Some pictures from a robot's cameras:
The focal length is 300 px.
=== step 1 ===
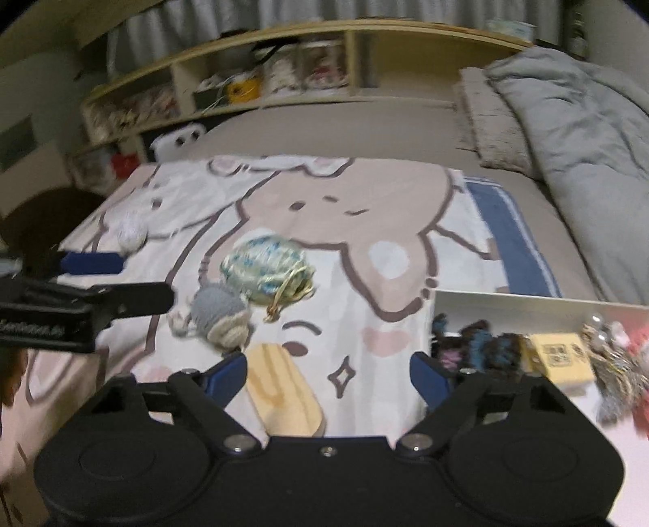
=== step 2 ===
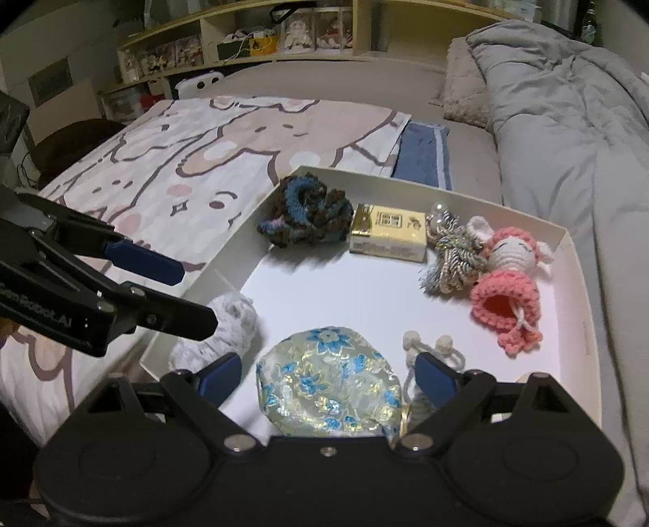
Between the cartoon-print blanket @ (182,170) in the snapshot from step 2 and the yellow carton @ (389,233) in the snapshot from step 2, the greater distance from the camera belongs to the cartoon-print blanket.
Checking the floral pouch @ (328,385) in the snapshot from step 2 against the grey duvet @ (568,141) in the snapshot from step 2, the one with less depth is the floral pouch.
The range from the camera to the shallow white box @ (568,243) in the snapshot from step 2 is 0.242 m.
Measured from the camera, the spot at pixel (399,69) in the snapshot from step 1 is 0.991 m away.
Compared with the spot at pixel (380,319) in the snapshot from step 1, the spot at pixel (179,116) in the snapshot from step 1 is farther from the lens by 0.759 m.
